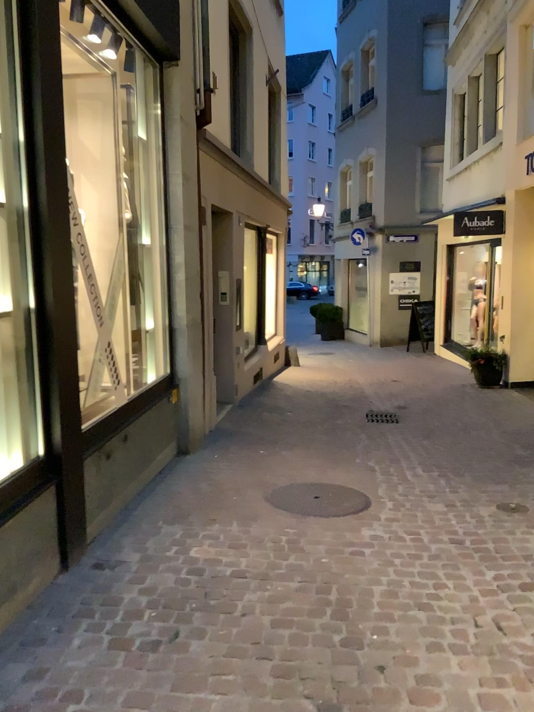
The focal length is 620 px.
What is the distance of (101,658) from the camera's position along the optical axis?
2276 mm

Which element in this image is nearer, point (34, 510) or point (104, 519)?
point (34, 510)

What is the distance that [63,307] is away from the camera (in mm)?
2893

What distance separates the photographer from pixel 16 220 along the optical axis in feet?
8.98

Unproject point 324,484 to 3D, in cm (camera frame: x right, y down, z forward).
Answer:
(41, 92, 443)

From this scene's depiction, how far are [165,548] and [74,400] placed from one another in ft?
2.98

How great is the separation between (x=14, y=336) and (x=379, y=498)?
255 cm

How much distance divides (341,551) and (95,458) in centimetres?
143

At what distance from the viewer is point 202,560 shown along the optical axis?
3.12 metres

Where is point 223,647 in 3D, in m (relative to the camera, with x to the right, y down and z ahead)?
(-0.17, 1.11, 2.37)

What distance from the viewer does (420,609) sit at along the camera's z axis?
2681 millimetres

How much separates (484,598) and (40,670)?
187cm

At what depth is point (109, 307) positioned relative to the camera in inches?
147

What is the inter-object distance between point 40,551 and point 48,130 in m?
1.89

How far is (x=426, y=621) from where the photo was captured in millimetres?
2590

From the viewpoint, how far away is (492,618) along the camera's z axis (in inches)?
104

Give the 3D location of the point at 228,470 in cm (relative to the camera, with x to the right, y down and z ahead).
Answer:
(-30, 88, 479)

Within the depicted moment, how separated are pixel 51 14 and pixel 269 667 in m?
2.89

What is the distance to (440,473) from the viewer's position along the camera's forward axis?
475cm
